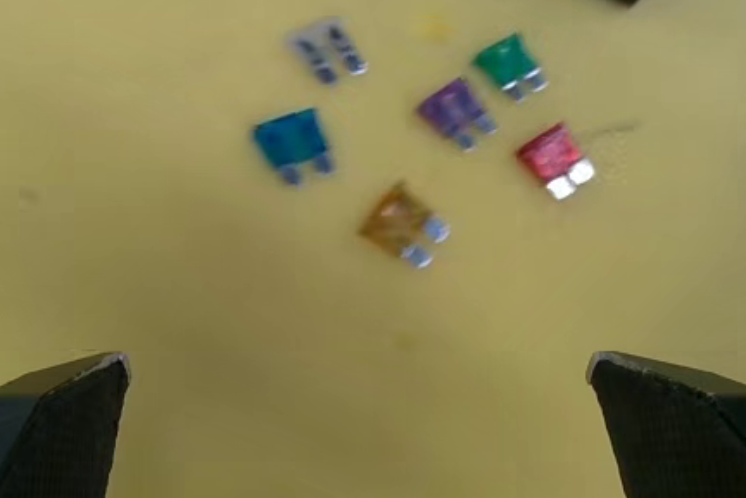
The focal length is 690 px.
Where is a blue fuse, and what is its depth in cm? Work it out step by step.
Position in the image: (289, 140)
Edges: (266, 159), (323, 138)
Span in pixels = √((323 − 266)² + (159 − 138)²) = 61 px
True span ≈ 1.7 cm
Distance from the camera = focal length × true span ÷ span in pixels = 690 × 1.7 ÷ 61 = 19.2 cm
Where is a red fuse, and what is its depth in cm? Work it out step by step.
Position in the image: (555, 158)
Edges: (538, 137), (575, 189)
Span in pixels = √((575 − 538)² + (189 − 137)²) = 64 px
True span ≈ 1.9 cm
Distance from the camera = focal length × true span ÷ span in pixels = 690 × 1.9 ÷ 64 = 20.5 cm
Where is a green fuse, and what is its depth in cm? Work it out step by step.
Position in the image: (508, 64)
Edges: (494, 45), (525, 95)
Span in pixels = √((525 − 494)² + (95 − 45)²) = 59 px
True span ≈ 1.8 cm
Distance from the camera = focal length × true span ÷ span in pixels = 690 × 1.8 ÷ 59 = 21.1 cm
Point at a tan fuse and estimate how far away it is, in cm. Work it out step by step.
Position in the image: (401, 223)
Edges: (377, 205), (433, 243)
Span in pixels = √((433 − 377)² + (243 − 205)²) = 68 px
True span ≈ 1.8 cm
Distance from the camera = focal length × true span ÷ span in pixels = 690 × 1.8 ÷ 68 = 18.3 cm
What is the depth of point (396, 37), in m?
0.211
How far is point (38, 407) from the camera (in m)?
0.073
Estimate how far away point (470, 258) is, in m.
0.184
